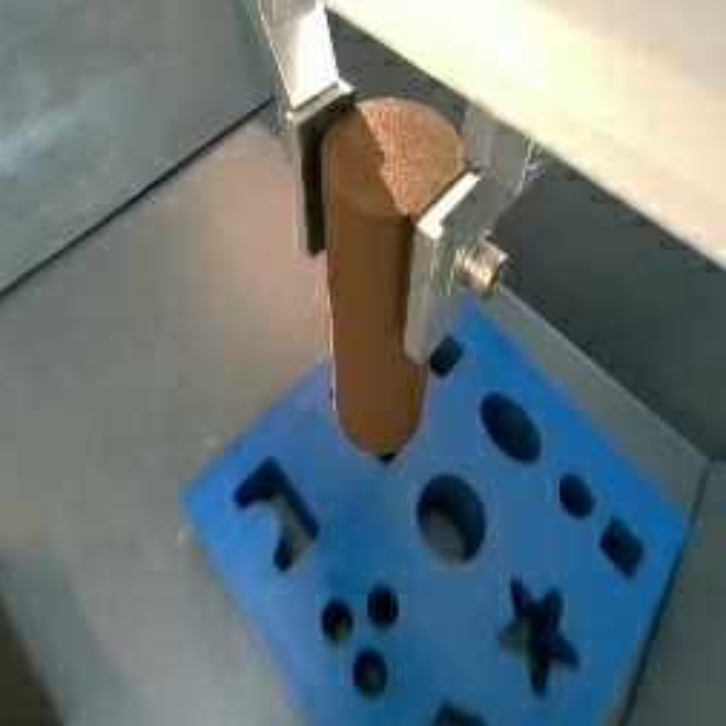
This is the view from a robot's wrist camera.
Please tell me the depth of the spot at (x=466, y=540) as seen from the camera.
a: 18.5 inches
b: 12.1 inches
b: 12.1 inches
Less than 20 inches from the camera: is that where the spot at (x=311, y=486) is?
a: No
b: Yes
b: Yes
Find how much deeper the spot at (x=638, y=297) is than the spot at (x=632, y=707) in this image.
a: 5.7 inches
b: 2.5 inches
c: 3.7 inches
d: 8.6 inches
b: 2.5 inches
